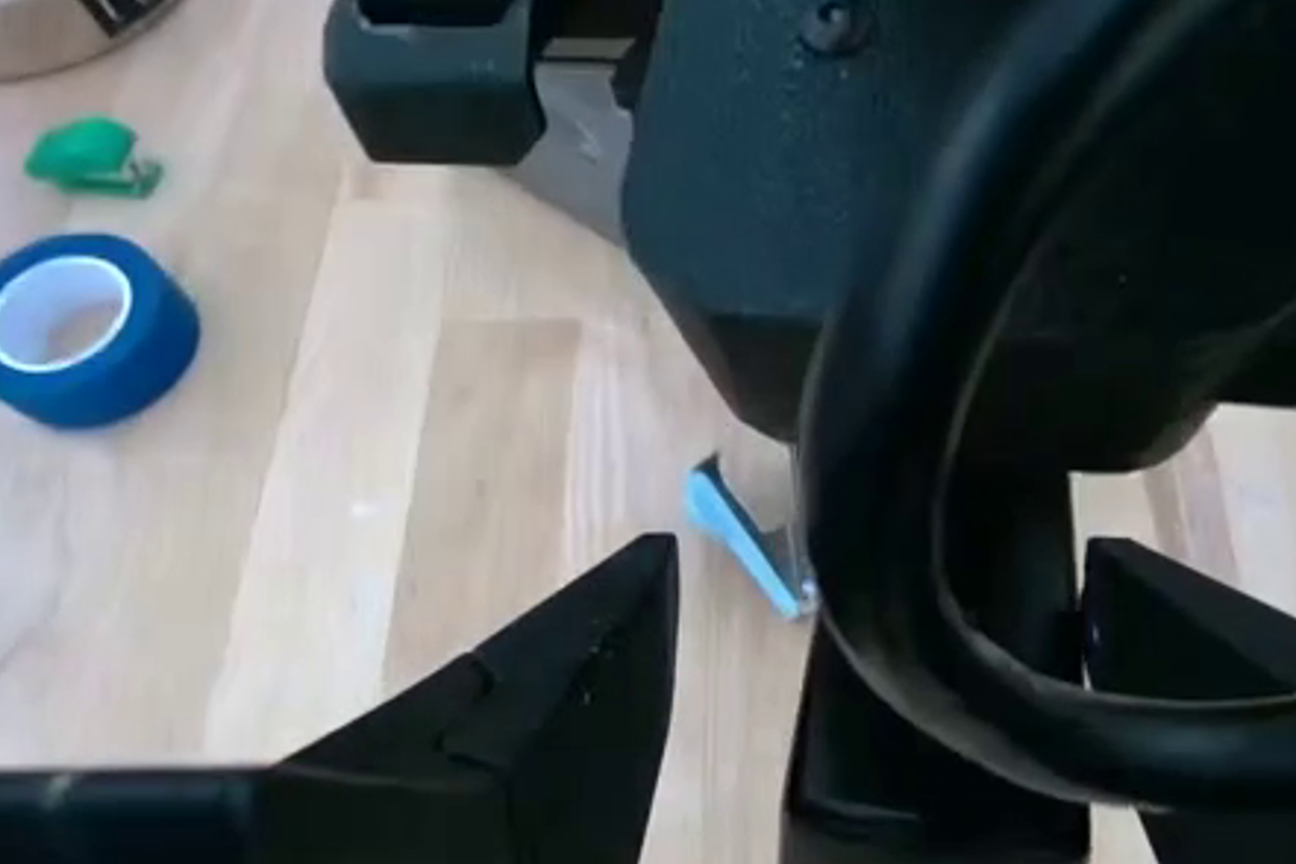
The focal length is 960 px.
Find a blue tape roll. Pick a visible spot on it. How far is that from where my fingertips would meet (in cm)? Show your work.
Where the fingertips would meet: pixel (871, 564), depth: about 11.0 cm
Blue tape roll: pixel (86, 383), depth: about 28.6 cm
Forward = object depth - fingertip depth = 28.6 - 11.0 = 17.6 cm
Right of the fingertips: about -22.2 cm
Down from the fingertips: about -2.4 cm
Straight-line distance = sqrt(forward^2 + right^2 + down^2) = sqrt(17.6^2 + (-22.2)^2 + (-2.4)^2) = 28.4 cm
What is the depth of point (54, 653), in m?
0.271
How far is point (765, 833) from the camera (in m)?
0.256
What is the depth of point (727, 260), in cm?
6.6
